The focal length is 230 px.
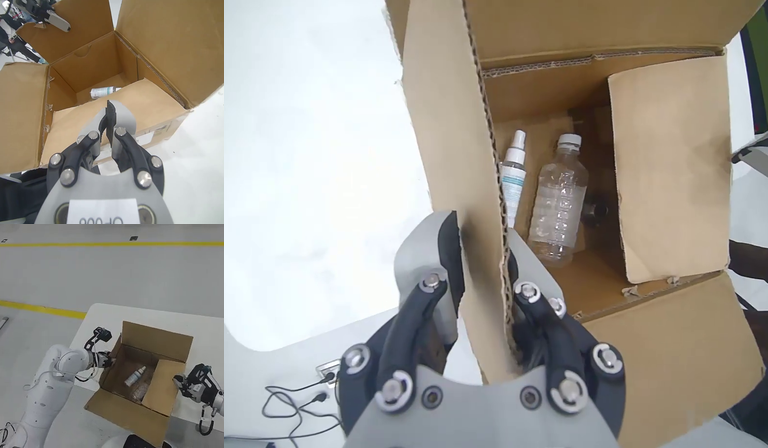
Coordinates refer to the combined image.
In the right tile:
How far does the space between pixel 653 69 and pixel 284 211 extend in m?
0.464

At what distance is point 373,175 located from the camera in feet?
1.026

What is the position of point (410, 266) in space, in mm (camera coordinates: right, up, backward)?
(-37, -18, -97)

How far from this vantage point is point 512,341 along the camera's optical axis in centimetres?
9.8

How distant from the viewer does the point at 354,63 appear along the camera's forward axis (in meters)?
0.289

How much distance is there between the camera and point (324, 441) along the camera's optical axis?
90.8cm

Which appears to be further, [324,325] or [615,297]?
[324,325]

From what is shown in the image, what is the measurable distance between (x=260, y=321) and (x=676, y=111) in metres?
0.585

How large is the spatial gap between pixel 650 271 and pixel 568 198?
0.400 feet

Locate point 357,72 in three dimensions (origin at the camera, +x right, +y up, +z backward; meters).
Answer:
(-0.180, 0.198, -0.291)

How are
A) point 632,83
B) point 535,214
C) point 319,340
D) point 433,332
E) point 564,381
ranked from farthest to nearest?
1. point 319,340
2. point 535,214
3. point 632,83
4. point 433,332
5. point 564,381

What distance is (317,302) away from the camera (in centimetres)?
31.4

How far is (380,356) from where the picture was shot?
0.215 ft

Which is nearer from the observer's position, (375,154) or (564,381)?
(564,381)

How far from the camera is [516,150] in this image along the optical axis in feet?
0.895

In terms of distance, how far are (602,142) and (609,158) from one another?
23 millimetres

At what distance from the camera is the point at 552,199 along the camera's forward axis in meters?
0.292
